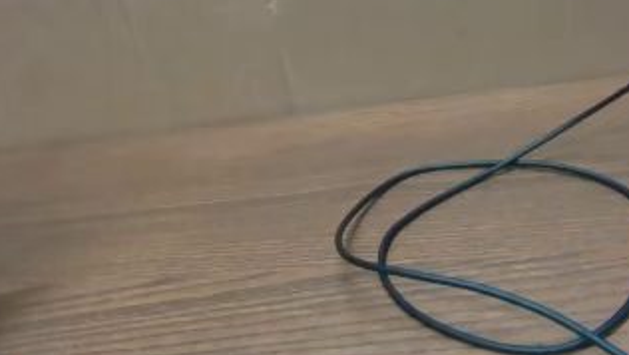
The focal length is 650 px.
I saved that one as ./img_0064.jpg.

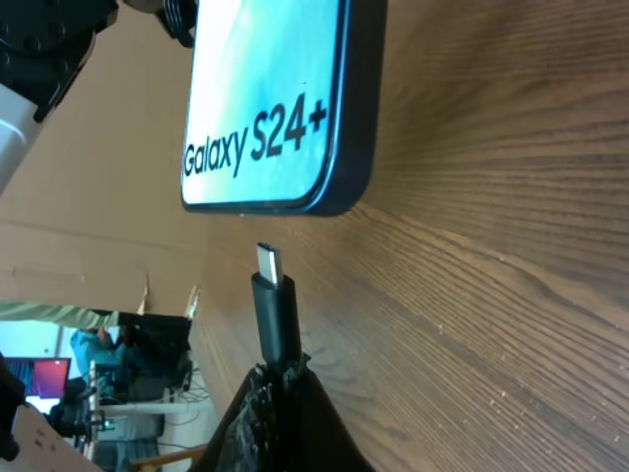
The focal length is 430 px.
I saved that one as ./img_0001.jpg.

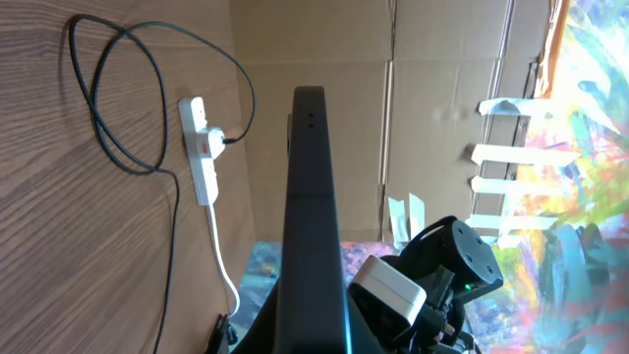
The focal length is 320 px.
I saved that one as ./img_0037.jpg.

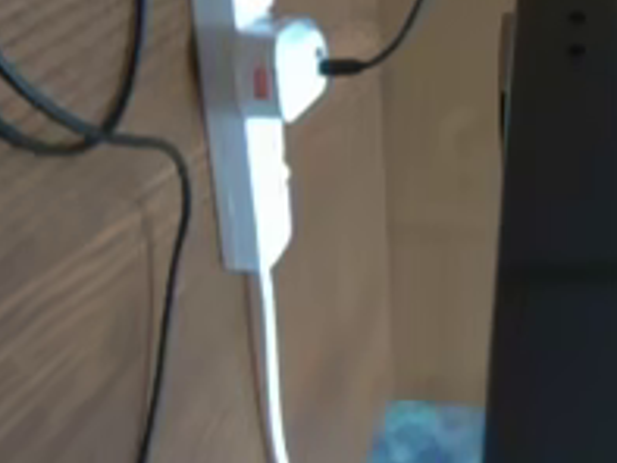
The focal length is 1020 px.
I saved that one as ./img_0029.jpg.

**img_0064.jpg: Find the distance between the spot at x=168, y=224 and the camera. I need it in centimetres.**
51.6 cm or so.

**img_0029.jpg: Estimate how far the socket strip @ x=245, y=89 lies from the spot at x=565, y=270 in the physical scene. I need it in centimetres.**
Looks like 50.2 cm.

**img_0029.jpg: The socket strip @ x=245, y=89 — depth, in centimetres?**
57.8 cm, roughly.

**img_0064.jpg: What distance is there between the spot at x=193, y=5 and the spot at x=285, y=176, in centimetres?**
That's roughly 20.6 cm.

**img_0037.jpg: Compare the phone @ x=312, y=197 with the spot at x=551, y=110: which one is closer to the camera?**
The phone @ x=312, y=197, it seems.

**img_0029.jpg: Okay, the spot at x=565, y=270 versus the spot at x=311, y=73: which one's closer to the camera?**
The spot at x=565, y=270 is nearer the lens.

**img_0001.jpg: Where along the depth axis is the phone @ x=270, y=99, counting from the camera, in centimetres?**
Close to 7.4 cm.

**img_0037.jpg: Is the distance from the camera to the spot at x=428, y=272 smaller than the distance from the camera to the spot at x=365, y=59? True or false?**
true

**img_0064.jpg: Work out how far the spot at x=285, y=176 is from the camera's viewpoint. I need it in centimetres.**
Depth: 54.1 cm.

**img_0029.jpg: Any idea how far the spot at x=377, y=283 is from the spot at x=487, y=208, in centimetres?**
The distance is about 13.1 cm.

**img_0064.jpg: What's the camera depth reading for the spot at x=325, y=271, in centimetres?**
41.7 cm from the camera.

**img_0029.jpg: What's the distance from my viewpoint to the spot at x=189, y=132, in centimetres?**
It's 59.1 cm away.

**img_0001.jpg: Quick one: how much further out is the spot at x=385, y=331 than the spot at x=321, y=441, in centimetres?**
32.3 cm behind.

